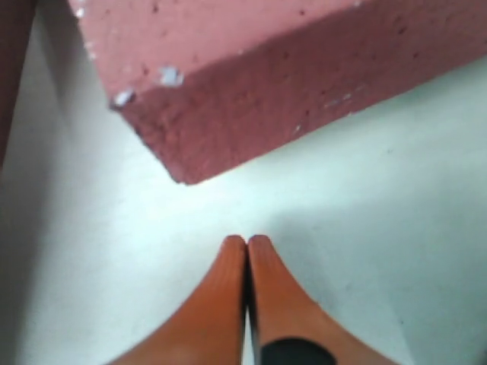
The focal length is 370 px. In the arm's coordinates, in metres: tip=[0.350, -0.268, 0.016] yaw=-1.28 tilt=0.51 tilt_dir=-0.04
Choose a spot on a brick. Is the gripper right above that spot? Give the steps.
Brick: at (16, 11)
Where the gripper would land: (236, 256)
Gap right in the image ≈ -0.080 m
Gap up in the image ≈ 0.088 m
Image right, in the arm's axes = (cos(yaw), sin(yaw)) = (cos(-1.28), sin(-1.28)) = (0.287, -0.958)
Image up, in the arm's axes = (-sin(yaw), cos(yaw)) = (0.958, 0.287)
Move = gap right · image right + gap up · image up = -0.080 · (0.287, -0.958) + 0.088 · (0.958, 0.287) = (0.061, 0.102) m
Target = tip + move = (0.350, -0.268) + (0.061, 0.102) = (0.411, -0.166) m
Length of the move = √(0.061² + 0.102²) = 0.119 m
Lined up (within 0.02 m)? 0.119 ≥ 0.02, so no
